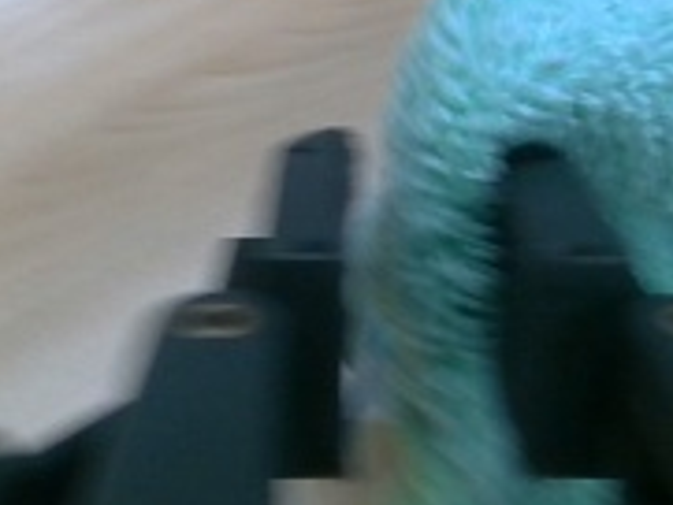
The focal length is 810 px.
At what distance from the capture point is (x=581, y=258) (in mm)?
81

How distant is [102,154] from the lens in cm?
22.1

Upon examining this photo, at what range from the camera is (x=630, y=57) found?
11.4 cm

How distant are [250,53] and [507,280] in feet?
0.56

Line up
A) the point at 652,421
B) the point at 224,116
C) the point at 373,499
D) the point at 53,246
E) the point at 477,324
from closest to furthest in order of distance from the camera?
the point at 652,421 < the point at 477,324 < the point at 373,499 < the point at 53,246 < the point at 224,116

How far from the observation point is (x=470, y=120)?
0.10 meters

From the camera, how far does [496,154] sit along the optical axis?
103 millimetres

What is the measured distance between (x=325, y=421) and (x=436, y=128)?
0.04 meters

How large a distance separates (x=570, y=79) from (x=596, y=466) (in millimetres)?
53

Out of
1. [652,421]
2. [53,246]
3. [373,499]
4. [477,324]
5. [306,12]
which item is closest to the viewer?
[652,421]

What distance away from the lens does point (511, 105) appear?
105 mm

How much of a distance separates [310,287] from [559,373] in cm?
2.7

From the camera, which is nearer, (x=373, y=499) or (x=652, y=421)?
(x=652, y=421)

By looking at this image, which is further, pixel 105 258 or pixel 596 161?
pixel 105 258

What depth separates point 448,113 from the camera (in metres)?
0.10

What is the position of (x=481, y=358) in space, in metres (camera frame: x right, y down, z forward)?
(0.018, 0.013, 0.101)

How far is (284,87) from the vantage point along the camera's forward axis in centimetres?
24.0

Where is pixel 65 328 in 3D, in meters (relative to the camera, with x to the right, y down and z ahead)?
(-0.065, 0.018, 0.196)

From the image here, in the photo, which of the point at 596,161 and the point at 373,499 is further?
the point at 373,499

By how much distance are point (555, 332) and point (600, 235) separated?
0.01 m

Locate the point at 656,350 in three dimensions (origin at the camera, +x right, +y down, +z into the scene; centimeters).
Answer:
(2.8, 0.9, 7.0)

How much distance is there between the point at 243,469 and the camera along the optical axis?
5.9 cm
